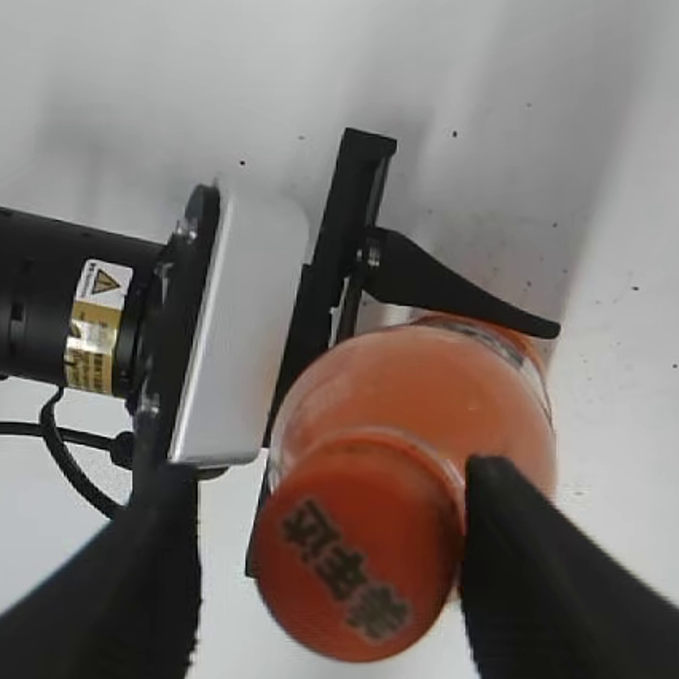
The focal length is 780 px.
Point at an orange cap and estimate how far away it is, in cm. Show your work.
Location: (359, 533)
Edge pixels: (298, 639), (421, 455)
Size in pixels = √((421 - 298)² + (639 - 455)²) = 221 px
Physical size ≈ 3.1 cm
Distance = focal length · physical size / size in pixels = 780 · 3.1 / 221 = 10.9 cm
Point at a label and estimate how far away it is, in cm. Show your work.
Location: (101, 295)
Edge pixels: (85, 389), (106, 263)
Size in pixels = √((106 - 85)² + (389 - 263)²) = 128 px
Physical size ≈ 4.1 cm
Distance = focal length · physical size / size in pixels = 780 · 4.1 / 128 = 25.0 cm
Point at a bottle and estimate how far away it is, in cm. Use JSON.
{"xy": [380, 426], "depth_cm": 12.4}
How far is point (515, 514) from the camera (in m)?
0.097
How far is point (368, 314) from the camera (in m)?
0.340
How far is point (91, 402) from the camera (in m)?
0.388
